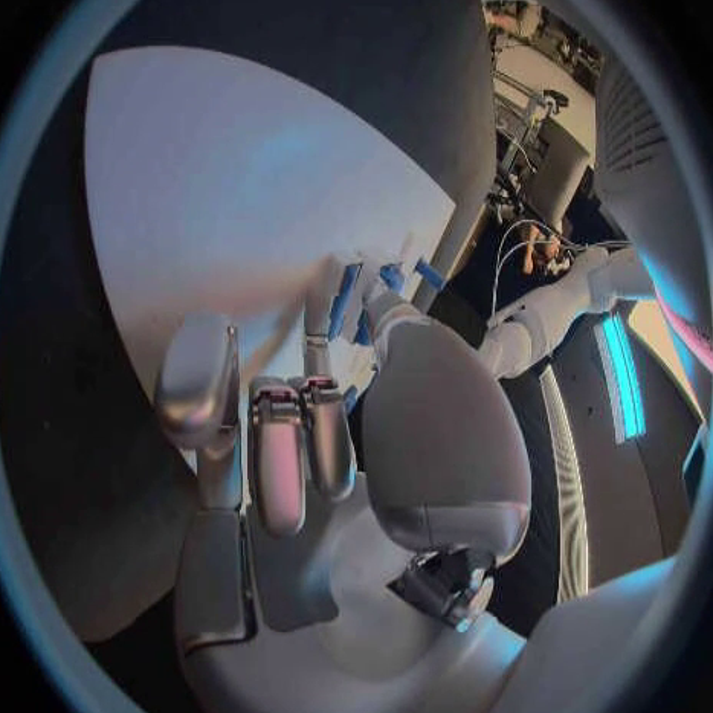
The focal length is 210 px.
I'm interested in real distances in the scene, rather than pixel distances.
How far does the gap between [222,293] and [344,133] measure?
83 mm

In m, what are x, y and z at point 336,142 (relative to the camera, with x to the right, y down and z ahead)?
(-0.009, -0.081, 0.077)

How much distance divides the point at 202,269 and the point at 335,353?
0.158 metres

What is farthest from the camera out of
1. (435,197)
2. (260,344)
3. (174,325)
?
(435,197)

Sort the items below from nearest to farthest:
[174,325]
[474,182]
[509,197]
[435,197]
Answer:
[174,325] < [435,197] < [474,182] < [509,197]

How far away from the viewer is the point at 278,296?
10.6 cm

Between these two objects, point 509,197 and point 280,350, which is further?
point 509,197

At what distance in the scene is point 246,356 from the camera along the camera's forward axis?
108 millimetres

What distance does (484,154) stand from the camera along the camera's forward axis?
280 millimetres

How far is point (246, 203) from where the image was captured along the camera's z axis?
0.063 m

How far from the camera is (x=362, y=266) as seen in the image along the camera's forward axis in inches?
5.36

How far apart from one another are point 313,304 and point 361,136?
0.086m

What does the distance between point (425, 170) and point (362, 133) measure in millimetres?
100

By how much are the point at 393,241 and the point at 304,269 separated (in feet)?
0.345

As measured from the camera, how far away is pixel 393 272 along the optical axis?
156 mm

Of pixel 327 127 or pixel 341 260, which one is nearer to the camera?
pixel 327 127

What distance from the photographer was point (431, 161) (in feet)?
0.495

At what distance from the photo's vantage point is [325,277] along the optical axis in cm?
13.1

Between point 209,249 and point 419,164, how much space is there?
6.50 inches

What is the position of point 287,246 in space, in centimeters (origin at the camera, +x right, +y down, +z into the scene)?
(-3.4, -4.3, 9.2)

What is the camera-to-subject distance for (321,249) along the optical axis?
0.113 meters

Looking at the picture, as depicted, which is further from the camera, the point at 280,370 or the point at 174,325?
the point at 280,370

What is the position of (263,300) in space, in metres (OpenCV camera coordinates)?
(-0.048, -0.024, 0.098)
